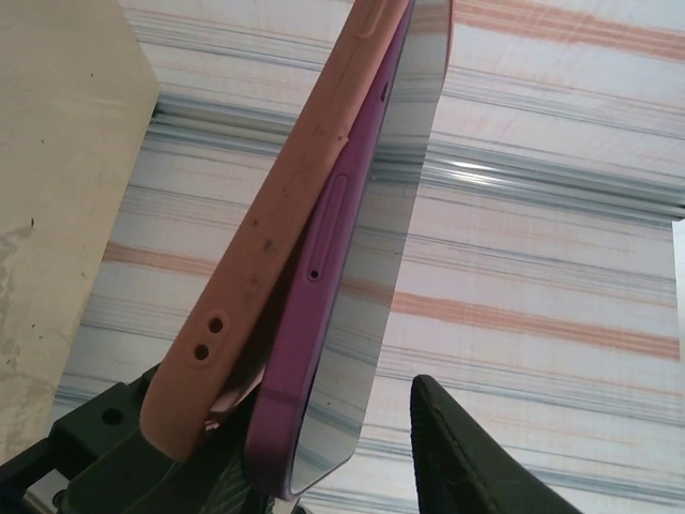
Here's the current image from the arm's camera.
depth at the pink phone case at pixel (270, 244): 7.4 cm
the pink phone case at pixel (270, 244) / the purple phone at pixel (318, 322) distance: 1.6 cm
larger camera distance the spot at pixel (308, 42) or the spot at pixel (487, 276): the spot at pixel (487, 276)
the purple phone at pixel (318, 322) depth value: 7.2 cm
